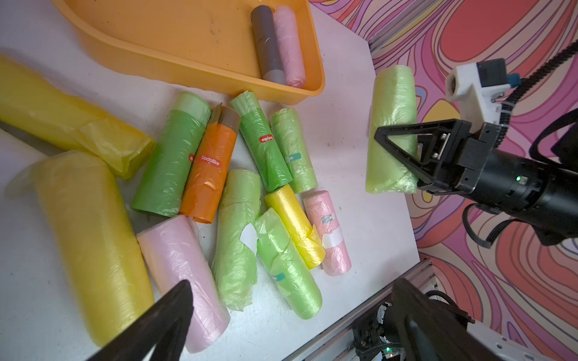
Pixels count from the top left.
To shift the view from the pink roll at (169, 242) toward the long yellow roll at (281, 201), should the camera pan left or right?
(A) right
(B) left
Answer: (A) right
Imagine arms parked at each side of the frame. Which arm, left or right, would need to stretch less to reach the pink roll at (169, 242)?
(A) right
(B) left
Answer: (B) left
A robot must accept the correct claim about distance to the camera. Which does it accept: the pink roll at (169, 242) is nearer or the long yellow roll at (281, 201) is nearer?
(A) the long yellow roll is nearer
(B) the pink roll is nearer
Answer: (B) the pink roll is nearer
